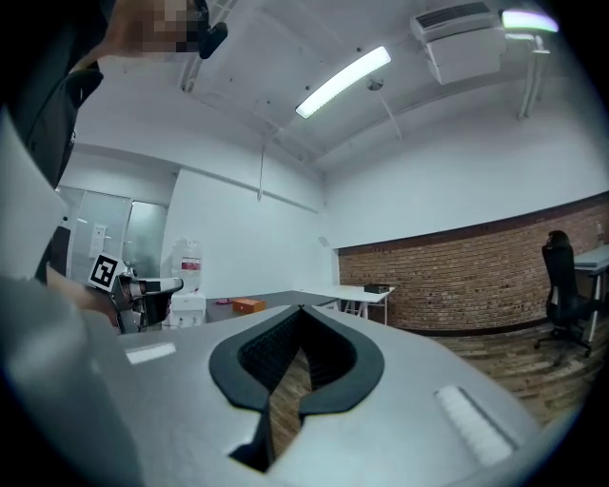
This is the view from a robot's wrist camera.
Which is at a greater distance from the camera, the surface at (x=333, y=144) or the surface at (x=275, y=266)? It would be the surface at (x=333, y=144).
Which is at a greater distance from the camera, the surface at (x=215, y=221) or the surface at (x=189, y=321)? It would be the surface at (x=215, y=221).
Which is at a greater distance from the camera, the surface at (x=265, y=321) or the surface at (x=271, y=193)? It would be the surface at (x=271, y=193).
